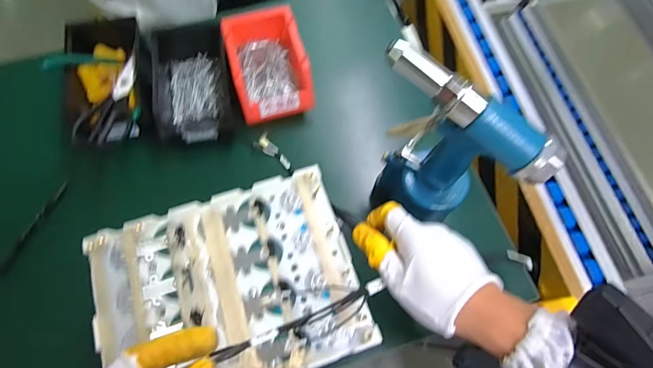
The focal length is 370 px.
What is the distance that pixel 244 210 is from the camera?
1.231 feet

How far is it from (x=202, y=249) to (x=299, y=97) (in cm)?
29.3

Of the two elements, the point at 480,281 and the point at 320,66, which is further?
the point at 320,66

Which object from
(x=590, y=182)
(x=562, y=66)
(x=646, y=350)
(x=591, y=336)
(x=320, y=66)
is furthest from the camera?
(x=562, y=66)

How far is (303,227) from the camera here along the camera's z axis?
371mm

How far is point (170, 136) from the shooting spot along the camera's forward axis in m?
0.529

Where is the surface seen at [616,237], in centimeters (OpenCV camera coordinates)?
(75.3, 14.1, 98.6)

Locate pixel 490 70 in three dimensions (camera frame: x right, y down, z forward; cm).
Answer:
(27.6, -19.1, 63.7)

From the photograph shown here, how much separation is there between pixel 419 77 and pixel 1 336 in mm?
628

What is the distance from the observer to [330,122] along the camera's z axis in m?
0.825

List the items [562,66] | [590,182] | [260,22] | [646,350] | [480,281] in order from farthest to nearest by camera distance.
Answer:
[562,66], [590,182], [260,22], [480,281], [646,350]

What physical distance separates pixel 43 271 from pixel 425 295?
1.771ft

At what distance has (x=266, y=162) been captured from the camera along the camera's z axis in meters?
0.576

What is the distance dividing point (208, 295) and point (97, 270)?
0.363 ft

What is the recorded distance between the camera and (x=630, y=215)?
101.7cm

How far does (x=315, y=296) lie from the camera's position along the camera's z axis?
0.347 metres

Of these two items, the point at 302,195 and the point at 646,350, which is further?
the point at 302,195

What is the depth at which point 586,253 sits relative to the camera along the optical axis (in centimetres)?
52.4

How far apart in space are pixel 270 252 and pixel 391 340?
0.731 ft

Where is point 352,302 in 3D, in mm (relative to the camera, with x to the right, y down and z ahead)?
(23, 107, 338)

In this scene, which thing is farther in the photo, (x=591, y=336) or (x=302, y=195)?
(x=302, y=195)

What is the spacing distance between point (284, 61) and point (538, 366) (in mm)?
508

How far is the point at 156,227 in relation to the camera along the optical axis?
14.31 inches
